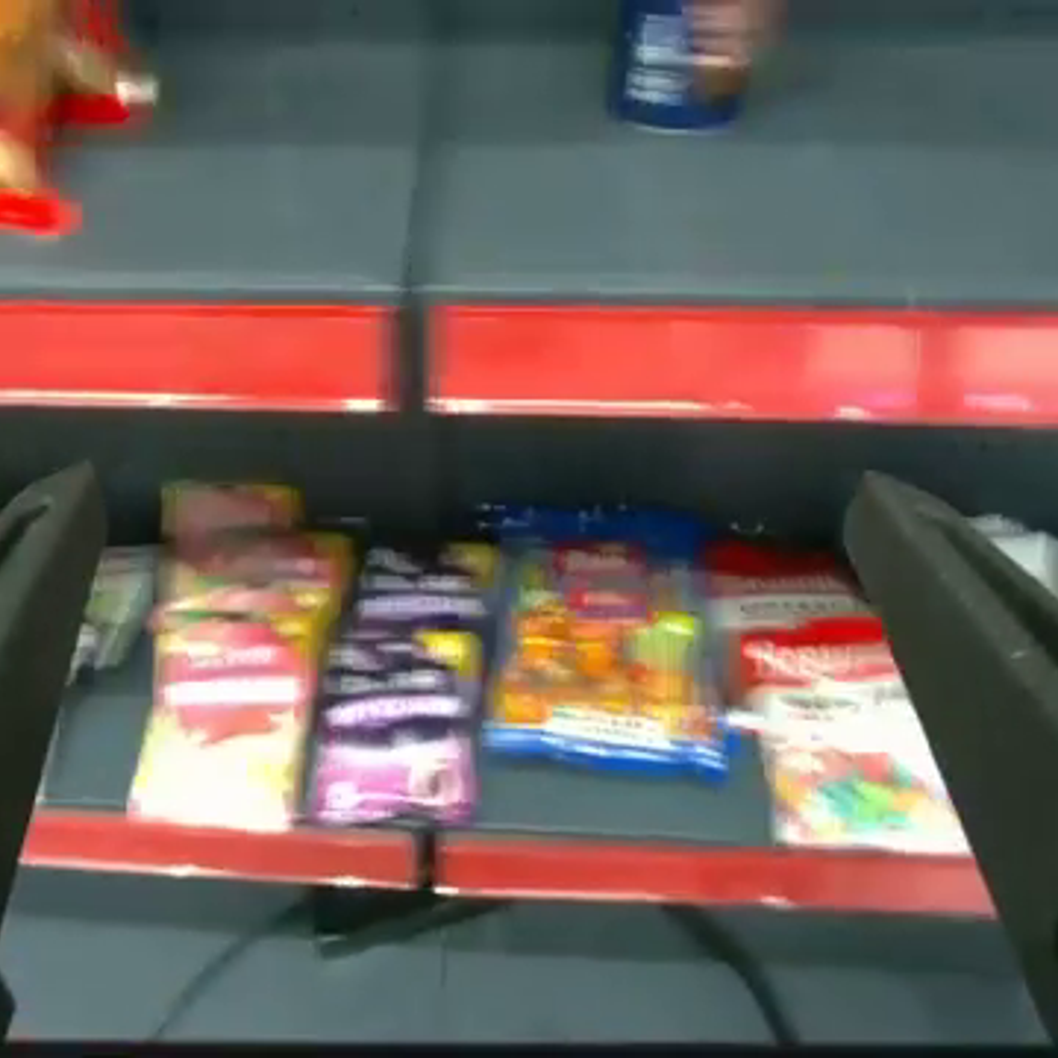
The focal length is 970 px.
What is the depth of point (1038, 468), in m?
0.775
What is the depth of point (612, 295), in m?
0.352
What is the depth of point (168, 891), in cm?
102.0
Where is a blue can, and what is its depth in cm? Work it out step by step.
Position in the image: (683, 57)
Edges: (612, 66), (747, 66)
Apparent size = 747 - 612 = 135 px
True size ~ 6.3 cm
Distance from the camera = focal length * true size / apparent size = 970 * 6.3 / 135 = 45.3 cm
